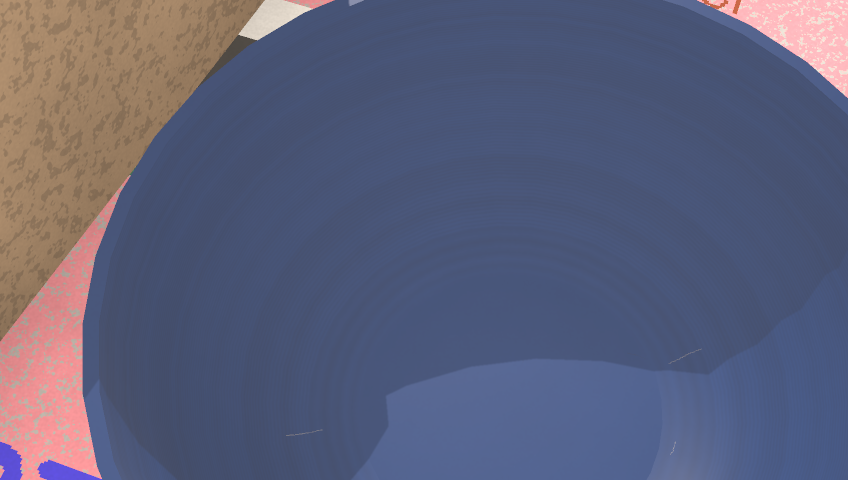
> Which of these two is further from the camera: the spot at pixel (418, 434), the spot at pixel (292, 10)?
The spot at pixel (292, 10) sits farther back.
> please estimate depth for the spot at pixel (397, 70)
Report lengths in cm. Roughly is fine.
Approximately 29cm.
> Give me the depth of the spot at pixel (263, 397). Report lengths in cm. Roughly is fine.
Approximately 28cm.
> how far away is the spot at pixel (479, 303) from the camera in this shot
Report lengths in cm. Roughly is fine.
About 30cm.
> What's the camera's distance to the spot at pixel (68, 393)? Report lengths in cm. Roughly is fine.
Depth: 29cm.
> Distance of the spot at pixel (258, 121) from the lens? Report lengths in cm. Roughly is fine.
28cm from the camera.
